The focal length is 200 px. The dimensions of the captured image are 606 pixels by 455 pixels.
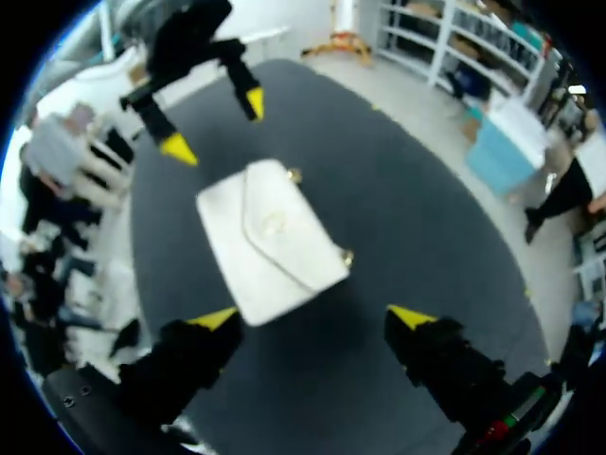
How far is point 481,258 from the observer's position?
26.5 centimetres

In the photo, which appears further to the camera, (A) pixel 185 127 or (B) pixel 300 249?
(A) pixel 185 127

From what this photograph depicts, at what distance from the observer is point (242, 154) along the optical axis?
38.1 centimetres

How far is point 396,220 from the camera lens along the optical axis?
30.3 centimetres

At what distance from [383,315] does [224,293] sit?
0.23 m

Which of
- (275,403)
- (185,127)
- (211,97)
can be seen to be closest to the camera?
(275,403)

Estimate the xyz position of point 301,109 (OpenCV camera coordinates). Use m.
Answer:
(-0.025, -0.311, 0.429)

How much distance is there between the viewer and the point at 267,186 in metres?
0.26

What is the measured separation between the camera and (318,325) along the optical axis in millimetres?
254

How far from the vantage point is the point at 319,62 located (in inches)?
83.30

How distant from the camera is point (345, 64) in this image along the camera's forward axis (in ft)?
6.68

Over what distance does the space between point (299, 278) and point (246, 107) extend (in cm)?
20.5

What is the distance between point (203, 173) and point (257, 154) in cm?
12.4

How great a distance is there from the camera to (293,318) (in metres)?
0.26

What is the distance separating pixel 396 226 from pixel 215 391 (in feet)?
1.28

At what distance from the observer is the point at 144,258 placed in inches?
12.11

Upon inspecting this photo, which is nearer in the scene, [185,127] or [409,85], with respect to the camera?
[185,127]

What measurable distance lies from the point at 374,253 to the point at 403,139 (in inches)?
10.80

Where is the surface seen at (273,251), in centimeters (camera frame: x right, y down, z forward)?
(-4.5, 1.9, 23.0)

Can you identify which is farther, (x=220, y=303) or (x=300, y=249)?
(x=220, y=303)

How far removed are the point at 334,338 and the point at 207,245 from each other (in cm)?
24.7

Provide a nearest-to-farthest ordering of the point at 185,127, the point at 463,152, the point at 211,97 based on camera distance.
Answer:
the point at 185,127
the point at 211,97
the point at 463,152

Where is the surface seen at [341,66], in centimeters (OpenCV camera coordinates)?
(39.9, -228.2, 200.3)
